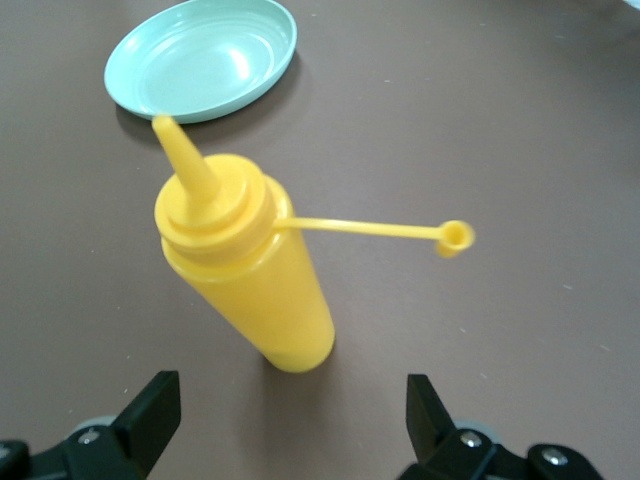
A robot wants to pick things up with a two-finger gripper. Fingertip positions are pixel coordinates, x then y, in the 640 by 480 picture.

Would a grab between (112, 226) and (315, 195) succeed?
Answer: Yes

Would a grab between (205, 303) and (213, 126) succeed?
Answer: Yes

